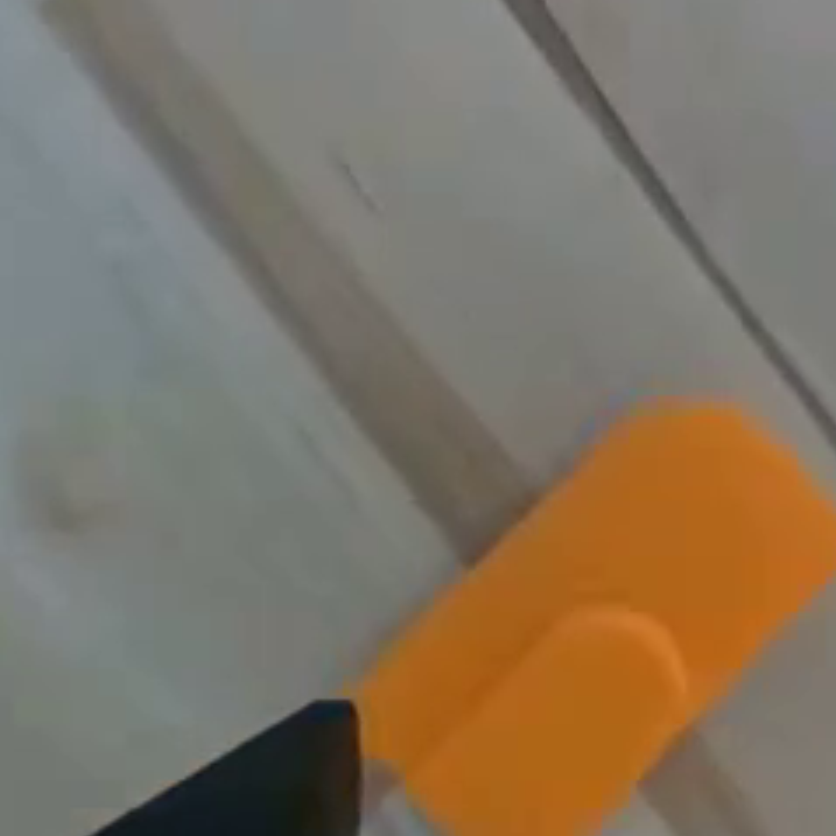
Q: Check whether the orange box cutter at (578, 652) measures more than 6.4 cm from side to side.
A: no
